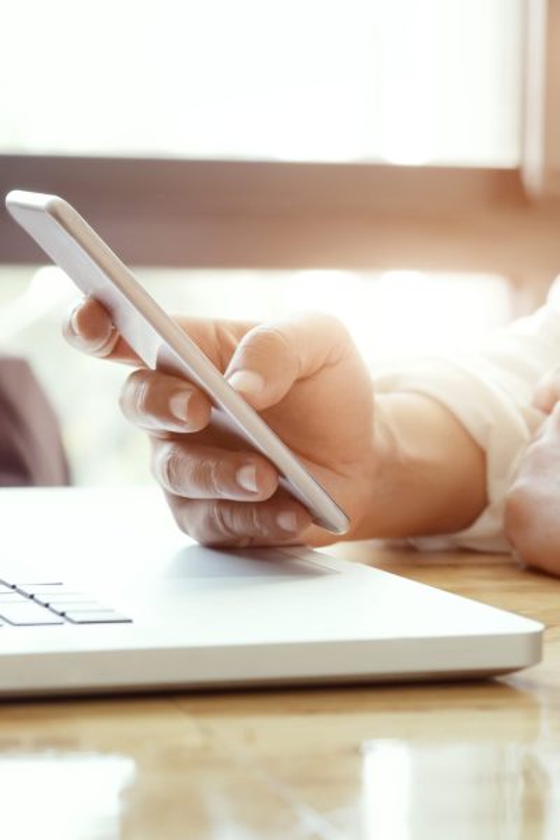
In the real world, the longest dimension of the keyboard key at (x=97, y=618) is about two centimetres.
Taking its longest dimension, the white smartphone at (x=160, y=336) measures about fourteen centimetres.
